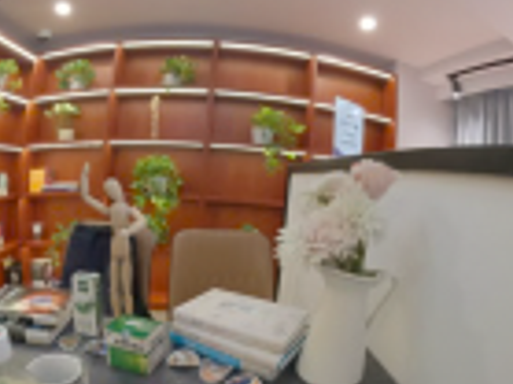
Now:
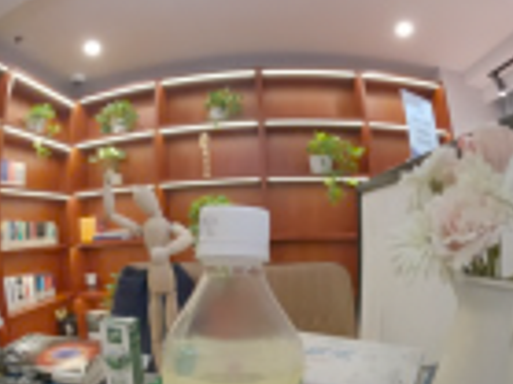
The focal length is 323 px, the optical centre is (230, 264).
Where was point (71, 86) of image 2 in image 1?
[37, 42]
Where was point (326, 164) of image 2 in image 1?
[267, 136]
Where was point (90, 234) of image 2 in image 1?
[38, 185]
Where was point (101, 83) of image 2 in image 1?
[65, 40]
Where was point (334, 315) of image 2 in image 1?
[254, 275]
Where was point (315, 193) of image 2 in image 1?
[253, 162]
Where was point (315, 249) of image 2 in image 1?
[249, 213]
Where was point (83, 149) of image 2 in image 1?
[39, 103]
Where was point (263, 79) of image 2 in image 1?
[220, 50]
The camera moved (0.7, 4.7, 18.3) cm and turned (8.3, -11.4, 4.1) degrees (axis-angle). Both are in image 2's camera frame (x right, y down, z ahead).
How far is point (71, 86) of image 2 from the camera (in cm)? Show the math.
In image 1: (37, 42)
Lens distortion: too large to triangulate
Estimated depth ≈ 227.1 cm
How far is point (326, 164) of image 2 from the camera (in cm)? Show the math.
In image 1: (267, 136)
Lens distortion: too large to triangulate
Estimated depth ≈ 211.0 cm
